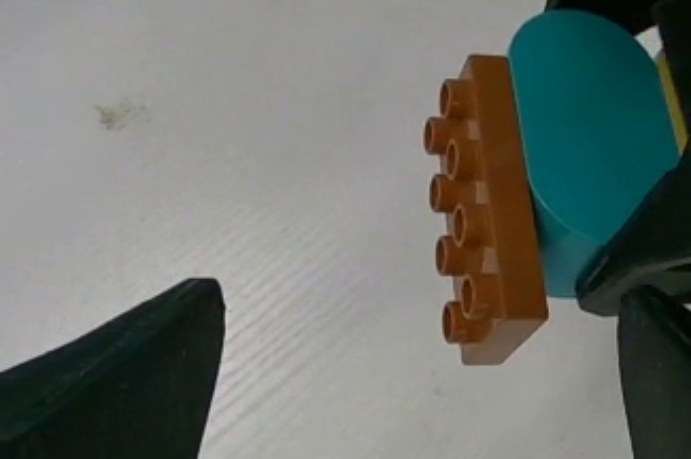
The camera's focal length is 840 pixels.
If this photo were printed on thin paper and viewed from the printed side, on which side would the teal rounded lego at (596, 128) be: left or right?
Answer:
right
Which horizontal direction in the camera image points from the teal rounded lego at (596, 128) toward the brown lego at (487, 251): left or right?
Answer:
left
